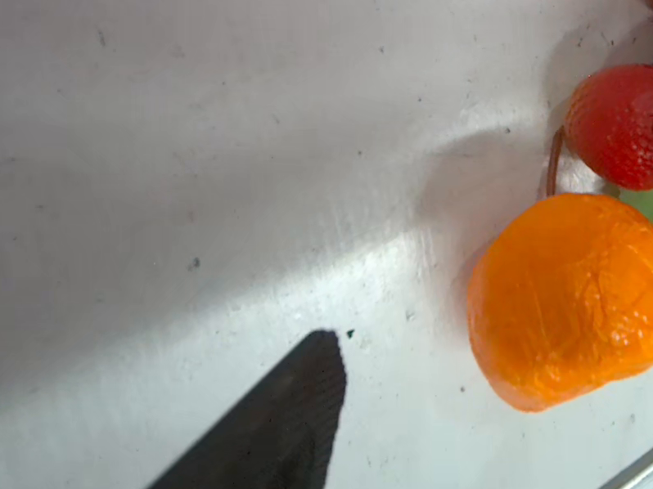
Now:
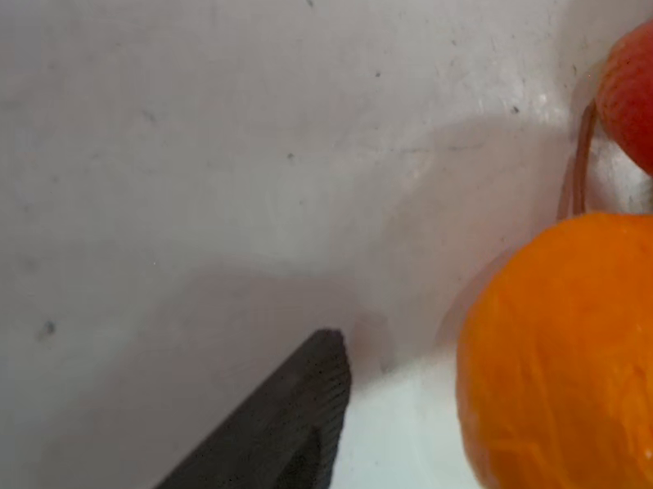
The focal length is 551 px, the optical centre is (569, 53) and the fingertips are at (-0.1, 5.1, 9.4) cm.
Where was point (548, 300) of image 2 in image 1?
[536, 239]
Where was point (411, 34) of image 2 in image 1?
[442, 74]
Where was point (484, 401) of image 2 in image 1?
[494, 307]
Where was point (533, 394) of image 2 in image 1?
[527, 297]
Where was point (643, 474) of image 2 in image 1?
[598, 336]
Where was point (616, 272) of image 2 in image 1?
[580, 222]
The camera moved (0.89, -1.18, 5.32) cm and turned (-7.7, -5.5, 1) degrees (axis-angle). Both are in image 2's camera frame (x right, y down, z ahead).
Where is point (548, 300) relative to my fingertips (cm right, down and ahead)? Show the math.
In image 1: (536, 239)
Lens distortion: small
With the camera's turn undone = (536, 239) rotated by (7.7, 5.5, -1) degrees = (592, 160)
Disparity in y = 160 − 300 = -140 px
Pixels from centre = 160 − 53 = 107 px
Depth = (focal length × move down − pixels from centre × move ahead) ÷ disparity = (551 × (-1.18) − 107 × 5.32) ÷ (-140) = (-650.18 − 569.24) ÷ (-140) = -1219.42 ÷ (-140) = 8.7 cm
Right of the camera ≈ -0.3 cm
Down from the camera ≈ 3.7 cm
Offset = (right, down, depth) − fingertips = (-0.3, 3.7, 8.7) − (-0.1, 5.1, 9.4) = (-0.2, -1.4, -0.7) cm
If I closed now, would that point be between the fingertips? maybe
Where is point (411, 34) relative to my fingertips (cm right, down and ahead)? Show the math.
In image 1: (442, 74)
Lens distortion: small
With the camera's turn undone = (442, 74) rotated by (7.7, 5.5, -1) degrees = (496, 2)
Disparity in x = 496 − 411 = 85 px
Pixels from centre = 496 − 569 = -73 px
Depth = (focal length × move right − pixels from centre × move ahead) ÷ disparity = (551 × 0.89 − (-73) × 5.32) ÷ 85 = (490.39 − (-388.36)) ÷ 85 = 878.75 ÷ 85 = 10.3 cm
Right of the camera = (x − centre x) × depth ÷ focal length = (411 − 569) × 10.3 ÷ 551 = -3.0 cm
Down from the camera = (y − centre y) × depth ÷ focal length = (34 − 53) × 10.3 ÷ 551 = -0.4 cm
Offset = (right, down, depth) − fingertips = (-3.0, -0.4, 10.3) − (-0.1, 5.1, 9.4) = (-2.9, -5.5, 0.9) cm
If I closed now, would that point be between the fingertips? no
